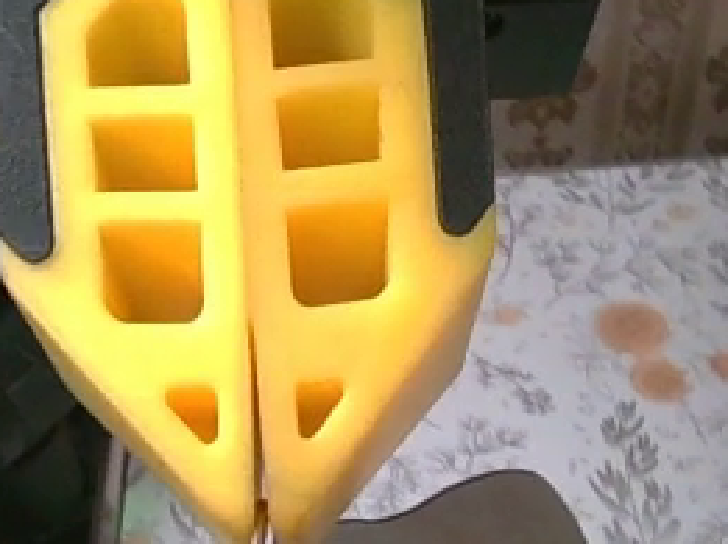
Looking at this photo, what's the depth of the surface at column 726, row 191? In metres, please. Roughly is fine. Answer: Approx. 0.69 metres.
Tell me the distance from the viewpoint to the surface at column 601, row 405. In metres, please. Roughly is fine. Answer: Approx. 0.56 metres.
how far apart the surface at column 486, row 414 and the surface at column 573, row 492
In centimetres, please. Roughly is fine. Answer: Approx. 6 centimetres.
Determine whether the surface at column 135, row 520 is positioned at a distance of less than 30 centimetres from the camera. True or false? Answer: False.
